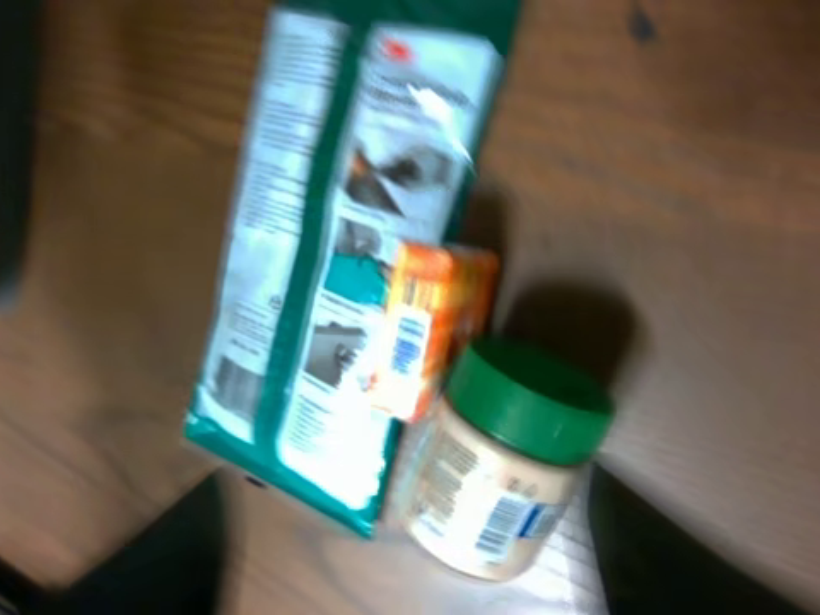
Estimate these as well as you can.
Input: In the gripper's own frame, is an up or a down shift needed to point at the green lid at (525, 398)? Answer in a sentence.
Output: In gripper coordinates, pointing straight at the green lid at (525, 398) requires the gripper to move down.
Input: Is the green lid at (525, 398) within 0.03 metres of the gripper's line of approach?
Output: Nope.
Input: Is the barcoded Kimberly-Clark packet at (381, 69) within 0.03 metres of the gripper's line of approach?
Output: Nope.
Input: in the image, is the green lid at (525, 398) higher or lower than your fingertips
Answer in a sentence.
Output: The green lid at (525, 398) is higher in the image.
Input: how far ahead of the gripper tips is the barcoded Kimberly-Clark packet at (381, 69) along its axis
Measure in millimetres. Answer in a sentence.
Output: The gripper's remaining advance to be level with the barcoded Kimberly-Clark packet at (381, 69) is 218 millimetres.
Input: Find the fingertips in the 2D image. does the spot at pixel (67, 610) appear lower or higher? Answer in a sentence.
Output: The spot at pixel (67, 610) is lower in the 2D image.
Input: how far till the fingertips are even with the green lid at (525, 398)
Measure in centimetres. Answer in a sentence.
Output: Measured along the approach axis, the fingertips are short of the green lid at (525, 398) by 9.7 centimetres.
